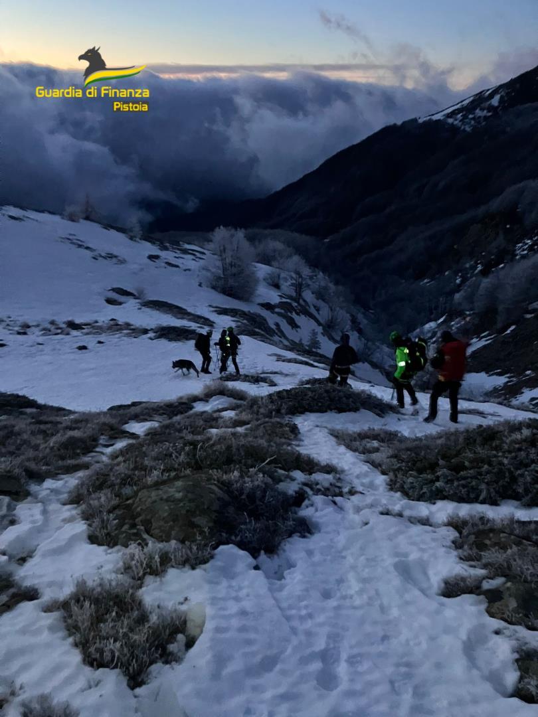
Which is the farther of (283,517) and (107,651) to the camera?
(283,517)

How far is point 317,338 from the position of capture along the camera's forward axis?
198ft

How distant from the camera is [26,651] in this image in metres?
2.90

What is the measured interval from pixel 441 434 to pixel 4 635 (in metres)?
8.25

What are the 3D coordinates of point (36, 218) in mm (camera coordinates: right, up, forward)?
(-35420, 21373, 65000)

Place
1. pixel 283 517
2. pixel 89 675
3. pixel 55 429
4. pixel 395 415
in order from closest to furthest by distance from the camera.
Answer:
pixel 89 675 < pixel 283 517 < pixel 55 429 < pixel 395 415

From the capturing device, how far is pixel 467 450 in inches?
266

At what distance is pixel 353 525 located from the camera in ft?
16.7

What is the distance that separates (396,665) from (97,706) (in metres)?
1.96

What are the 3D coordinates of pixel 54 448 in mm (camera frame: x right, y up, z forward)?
(-3888, -1629, 7730)

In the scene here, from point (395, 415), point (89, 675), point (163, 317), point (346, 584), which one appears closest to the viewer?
point (89, 675)

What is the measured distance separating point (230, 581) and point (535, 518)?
12.0 ft

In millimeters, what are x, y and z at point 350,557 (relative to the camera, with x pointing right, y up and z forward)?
(842, -2059, 4422)

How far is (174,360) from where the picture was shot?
933 inches

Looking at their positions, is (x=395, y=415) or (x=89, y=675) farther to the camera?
(x=395, y=415)

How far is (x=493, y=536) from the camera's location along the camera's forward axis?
14.7 feet

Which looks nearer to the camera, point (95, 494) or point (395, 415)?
point (95, 494)

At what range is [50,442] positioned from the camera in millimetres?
7961

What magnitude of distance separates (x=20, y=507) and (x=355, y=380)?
702 inches

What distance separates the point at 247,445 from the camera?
6.81 meters

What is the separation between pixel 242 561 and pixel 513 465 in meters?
4.16

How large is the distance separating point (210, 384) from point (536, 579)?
1203 centimetres

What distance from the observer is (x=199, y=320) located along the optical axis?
122 ft
